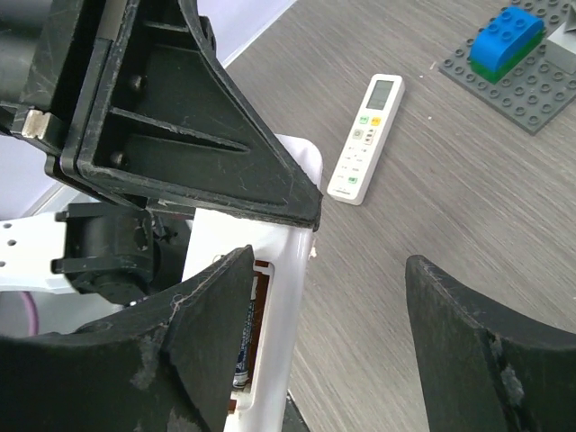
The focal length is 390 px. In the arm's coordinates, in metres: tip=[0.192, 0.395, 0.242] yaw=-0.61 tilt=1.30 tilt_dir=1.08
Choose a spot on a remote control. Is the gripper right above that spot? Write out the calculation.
Remote control: pixel (363, 148)
Spot straight below the gripper: (430, 329)
Offset right in the image: about -0.050 m
Offset up in the image: about 0.183 m
Image right, in the arm's axes = (cos(yaw), sin(yaw)) = (cos(-0.61), sin(-0.61)) = (0.820, -0.573)
Image up, in the arm's axes = (-sin(yaw), cos(yaw)) = (0.573, 0.820)
Move = offset right * image right + offset up * image up = -0.050 * (0.820, -0.573) + 0.183 * (0.573, 0.820) = (0.064, 0.179) m
Goal = tip + move = (0.192, 0.395) + (0.064, 0.179) = (0.256, 0.574) m
Length of the move = sqrt(0.064^2 + 0.179^2) = 0.190 m
Lined up (within 0.02 m)? 0.190 >= 0.02, so no
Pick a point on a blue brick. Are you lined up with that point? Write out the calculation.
Blue brick: pixel (517, 26)
Spot straight below the gripper: (430, 329)
Offset right in the image: about 0.111 m
Offset up in the image: about 0.258 m
Image right, in the arm's axes = (cos(yaw), sin(yaw)) = (cos(-0.61), sin(-0.61)) = (0.820, -0.573)
Image up, in the arm's axes = (-sin(yaw), cos(yaw)) = (0.573, 0.820)
Move = offset right * image right + offset up * image up = 0.111 * (0.820, -0.573) + 0.258 * (0.573, 0.820) = (0.239, 0.148) m
Goal = tip + move = (0.192, 0.395) + (0.239, 0.148) = (0.431, 0.543) m
Length of the move = sqrt(0.239^2 + 0.148^2) = 0.281 m
Lined up (within 0.02 m)? 0.281 >= 0.02, so no
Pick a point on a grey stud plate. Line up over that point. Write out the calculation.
Grey stud plate: pixel (538, 89)
Spot straight below the gripper: (430, 329)
Offset right in the image: about 0.124 m
Offset up in the image: about 0.215 m
Image right, in the arm's axes = (cos(yaw), sin(yaw)) = (cos(-0.61), sin(-0.61)) = (0.820, -0.573)
Image up, in the arm's axes = (-sin(yaw), cos(yaw)) = (0.573, 0.820)
Move = offset right * image right + offset up * image up = 0.124 * (0.820, -0.573) + 0.215 * (0.573, 0.820) = (0.225, 0.105) m
Goal = tip + move = (0.192, 0.395) + (0.225, 0.105) = (0.417, 0.500) m
Length of the move = sqrt(0.225^2 + 0.105^2) = 0.248 m
Lined up before the move (within 0.02 m)? 0.248 >= 0.02, so no
